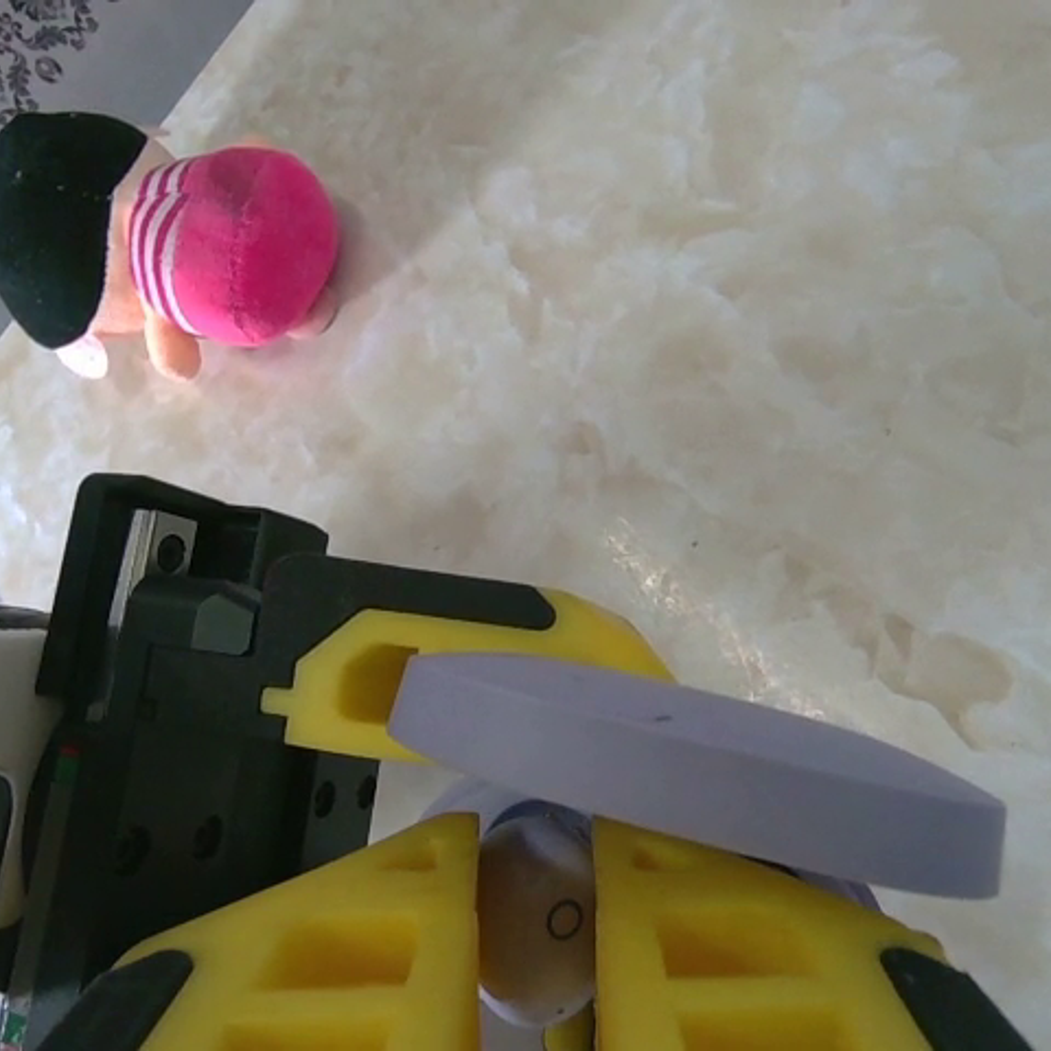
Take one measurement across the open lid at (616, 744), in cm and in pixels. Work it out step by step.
True size ~ 5.4 cm
Edge pixels: (400, 687), (1002, 846)
Size in the image = sqrt((1002 - 400)**2 + (846 - 687)**2) = 623 px
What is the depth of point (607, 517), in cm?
32.0
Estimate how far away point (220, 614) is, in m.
0.115
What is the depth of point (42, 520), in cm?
46.2
